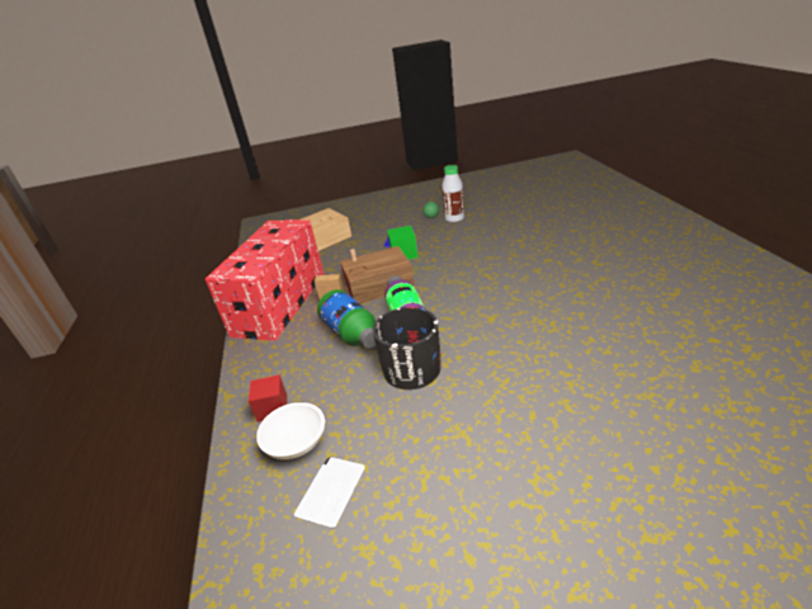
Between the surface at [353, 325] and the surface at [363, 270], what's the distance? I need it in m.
0.180 metres.
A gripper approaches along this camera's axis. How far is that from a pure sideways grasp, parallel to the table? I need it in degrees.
34°.
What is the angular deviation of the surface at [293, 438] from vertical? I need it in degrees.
90°.
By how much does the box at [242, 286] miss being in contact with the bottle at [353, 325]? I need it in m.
0.070 metres.
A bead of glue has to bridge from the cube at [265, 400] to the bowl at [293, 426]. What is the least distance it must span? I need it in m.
0.011 metres.
